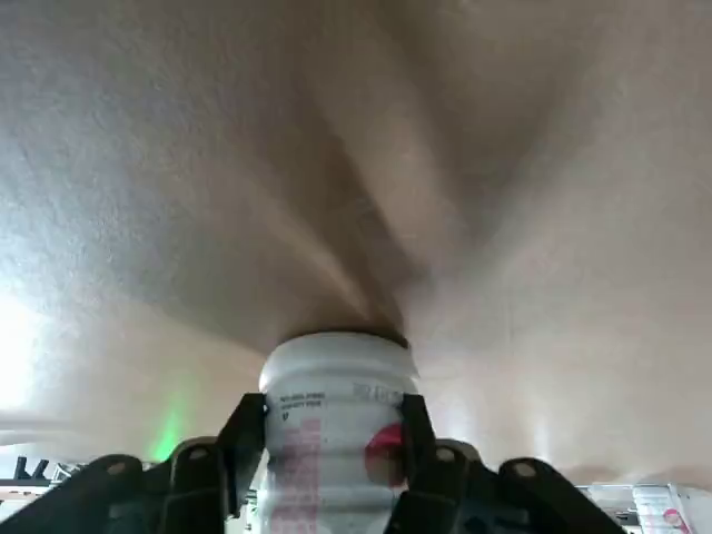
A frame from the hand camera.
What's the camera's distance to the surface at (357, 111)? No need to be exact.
Somewhere near 3 in.
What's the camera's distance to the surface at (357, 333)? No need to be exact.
Somewhere near 6 in.
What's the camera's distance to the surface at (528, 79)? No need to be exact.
Somewhere near 3 in.
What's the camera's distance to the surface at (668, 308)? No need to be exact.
Somewhere near 5 in.
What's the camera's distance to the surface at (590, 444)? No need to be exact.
Somewhere near 14 in.
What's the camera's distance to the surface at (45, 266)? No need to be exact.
Somewhere near 5 in.
